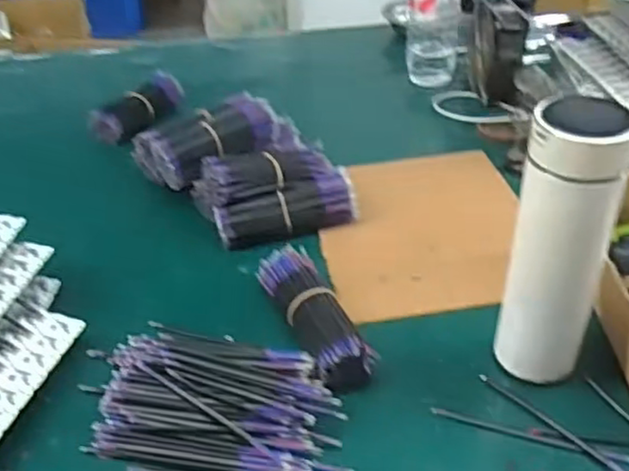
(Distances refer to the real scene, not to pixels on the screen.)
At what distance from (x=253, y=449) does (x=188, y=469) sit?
4.9 centimetres

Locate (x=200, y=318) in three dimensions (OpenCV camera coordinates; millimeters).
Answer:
(-107, 78, 625)

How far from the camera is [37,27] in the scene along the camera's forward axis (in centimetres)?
191.0

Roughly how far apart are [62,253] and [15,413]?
21.2 cm

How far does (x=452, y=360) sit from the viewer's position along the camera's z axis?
56.1 centimetres

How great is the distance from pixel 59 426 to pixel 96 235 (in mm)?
267

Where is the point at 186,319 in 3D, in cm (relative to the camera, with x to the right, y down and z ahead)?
(-12.0, 7.8, 62.2)

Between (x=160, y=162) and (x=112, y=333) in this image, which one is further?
(x=160, y=162)

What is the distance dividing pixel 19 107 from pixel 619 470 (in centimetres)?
88.2

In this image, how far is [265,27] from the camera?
89.33 inches

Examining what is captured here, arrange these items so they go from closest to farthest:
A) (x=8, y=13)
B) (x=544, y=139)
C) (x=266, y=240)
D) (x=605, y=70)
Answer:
(x=544, y=139) < (x=266, y=240) < (x=605, y=70) < (x=8, y=13)

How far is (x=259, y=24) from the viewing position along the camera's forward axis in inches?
89.10

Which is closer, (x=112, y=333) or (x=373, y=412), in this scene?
(x=373, y=412)

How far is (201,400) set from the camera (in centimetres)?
50.7

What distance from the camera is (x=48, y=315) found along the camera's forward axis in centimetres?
57.4

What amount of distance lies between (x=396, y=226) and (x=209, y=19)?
68.91 inches

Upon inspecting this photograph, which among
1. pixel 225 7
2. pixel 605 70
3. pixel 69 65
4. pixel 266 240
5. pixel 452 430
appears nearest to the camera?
pixel 452 430

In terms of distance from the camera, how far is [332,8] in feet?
6.39

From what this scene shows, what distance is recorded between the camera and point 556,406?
0.53 metres

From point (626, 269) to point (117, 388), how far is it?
43.5 centimetres

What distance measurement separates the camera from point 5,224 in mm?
601

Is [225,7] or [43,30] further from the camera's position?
[225,7]

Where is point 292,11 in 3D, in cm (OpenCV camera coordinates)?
(-7.3, -75.8, 225.9)
